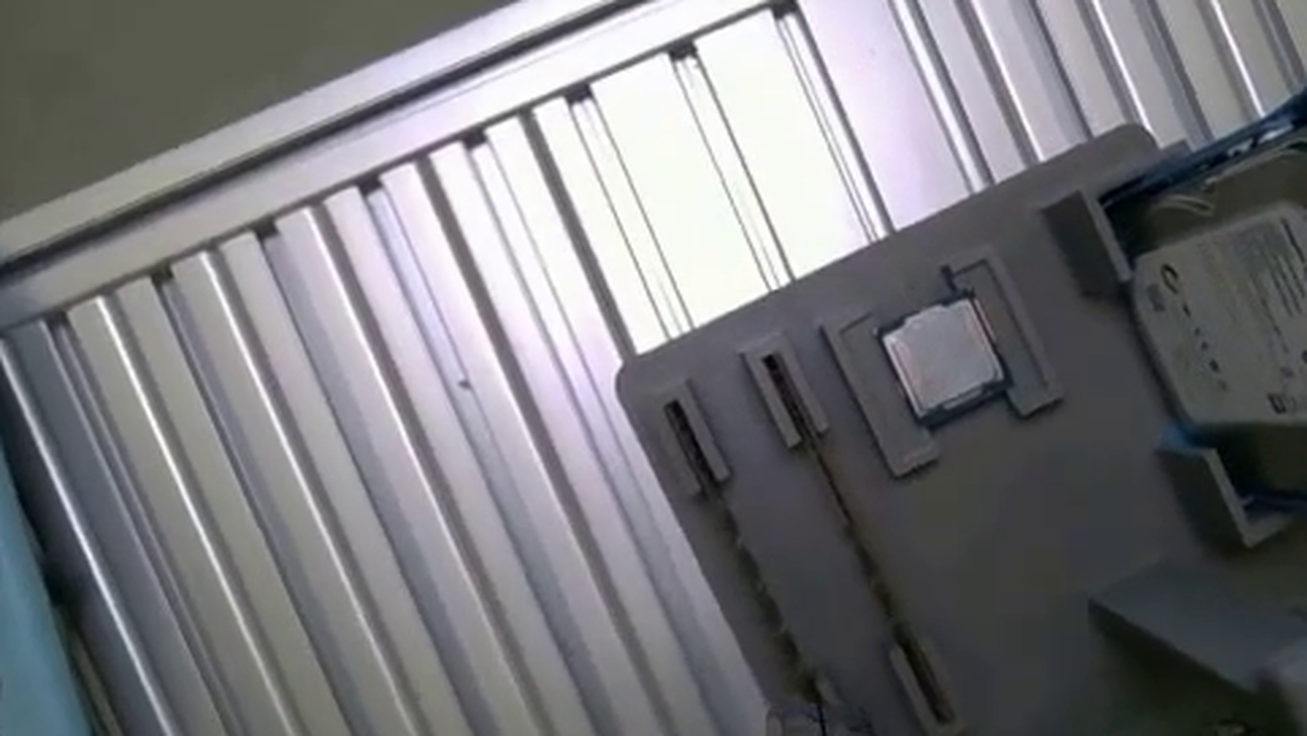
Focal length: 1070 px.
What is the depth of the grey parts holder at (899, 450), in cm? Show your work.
True size ≈ 16.6 cm
Edges: (734, 624), (1167, 418)
Size in the image = sqrt((1167 - 734)^2 + (624 - 418)^2) = 480 px
Depth = focal length * true size / size in the image = 1070 * 16.6 / 480 = 37.0 cm
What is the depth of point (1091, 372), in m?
0.368
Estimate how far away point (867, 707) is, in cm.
36.8
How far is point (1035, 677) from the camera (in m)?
0.370
